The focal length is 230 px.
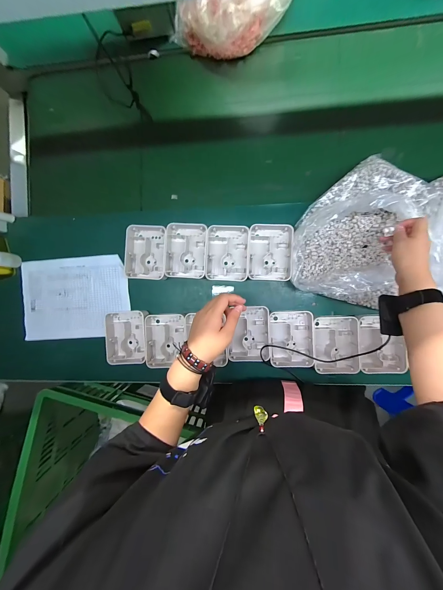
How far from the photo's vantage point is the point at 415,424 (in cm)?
25.0

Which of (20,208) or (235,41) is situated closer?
(235,41)

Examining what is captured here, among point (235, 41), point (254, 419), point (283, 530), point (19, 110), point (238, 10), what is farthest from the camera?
point (19, 110)

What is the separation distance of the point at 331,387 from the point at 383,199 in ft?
1.316

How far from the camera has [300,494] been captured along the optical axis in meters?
0.194

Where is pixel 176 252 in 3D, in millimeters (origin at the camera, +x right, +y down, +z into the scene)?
(-113, -107, 565)

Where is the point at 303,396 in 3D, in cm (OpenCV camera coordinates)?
(15.7, 19.5, 43.5)

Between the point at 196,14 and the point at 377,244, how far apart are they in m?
0.660

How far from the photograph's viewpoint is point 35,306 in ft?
2.000

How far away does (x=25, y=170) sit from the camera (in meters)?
0.689

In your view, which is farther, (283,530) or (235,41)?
(235,41)

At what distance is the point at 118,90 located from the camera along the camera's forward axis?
57.5cm

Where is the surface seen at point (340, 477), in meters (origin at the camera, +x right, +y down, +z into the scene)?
(0.106, 0.163, 0.202)

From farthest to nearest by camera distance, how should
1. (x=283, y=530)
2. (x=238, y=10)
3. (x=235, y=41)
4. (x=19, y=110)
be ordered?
(x=19, y=110)
(x=235, y=41)
(x=238, y=10)
(x=283, y=530)

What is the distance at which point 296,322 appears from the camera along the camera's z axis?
0.550 metres

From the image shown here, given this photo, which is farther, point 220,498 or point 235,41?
point 235,41

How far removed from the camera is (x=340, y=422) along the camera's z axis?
37.9 cm

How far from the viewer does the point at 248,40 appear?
0.540 m

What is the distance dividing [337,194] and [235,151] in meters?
0.266

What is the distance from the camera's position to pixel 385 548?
0.155 metres

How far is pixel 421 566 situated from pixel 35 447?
2.439ft

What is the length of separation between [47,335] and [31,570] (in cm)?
56.9

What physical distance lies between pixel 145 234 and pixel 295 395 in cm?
50.4
